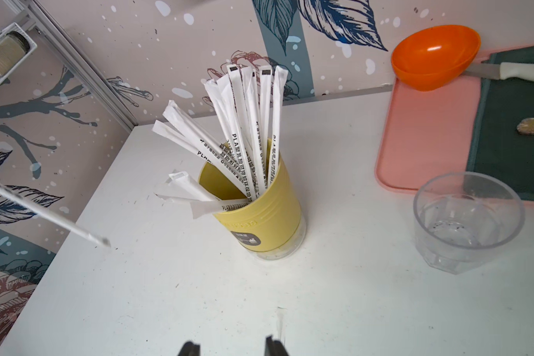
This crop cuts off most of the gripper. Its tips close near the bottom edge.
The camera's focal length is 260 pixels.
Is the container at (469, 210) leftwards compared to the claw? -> No.
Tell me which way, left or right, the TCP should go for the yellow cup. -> right
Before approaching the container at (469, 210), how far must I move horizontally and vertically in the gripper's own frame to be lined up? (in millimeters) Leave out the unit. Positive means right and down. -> 275, 53
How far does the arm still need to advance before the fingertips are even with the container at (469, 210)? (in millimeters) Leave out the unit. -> 205
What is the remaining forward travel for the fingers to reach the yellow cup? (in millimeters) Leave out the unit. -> 221
